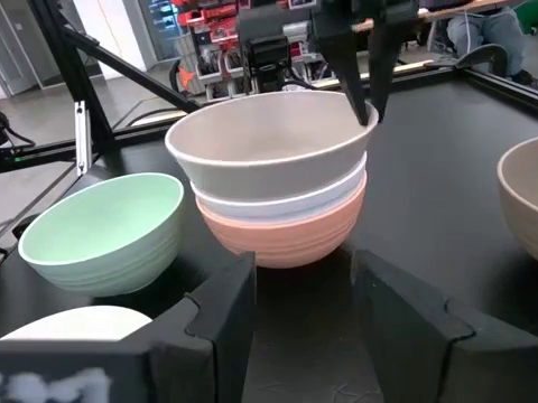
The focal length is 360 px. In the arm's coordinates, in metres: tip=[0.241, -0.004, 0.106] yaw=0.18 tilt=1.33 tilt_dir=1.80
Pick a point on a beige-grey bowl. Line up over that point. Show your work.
Beige-grey bowl: at (272, 141)
Spot straight below the gripper: below the image
Gap right in the image ≈ -0.019 m
Gap up in the image ≈ 0.262 m
Image right, in the arm's axes = (cos(yaw), sin(yaw)) = (cos(0.18), sin(0.18)) = (0.984, 0.179)
Image up, in the arm's axes = (-sin(yaw), cos(yaw)) = (-0.179, 0.984)
Move = gap right × image right + gap up × image up = -0.019 × (0.984, 0.179) + 0.262 × (-0.179, 0.984) = (-0.066, 0.254) m
Target = tip + move = (0.241, -0.004) + (-0.066, 0.254) = (0.175, 0.250) m
Length of the move = √((-0.066)² + 0.254²) = 0.262 m
Already lined up (within 0.02 m)? 0.262 ≥ 0.02, so no
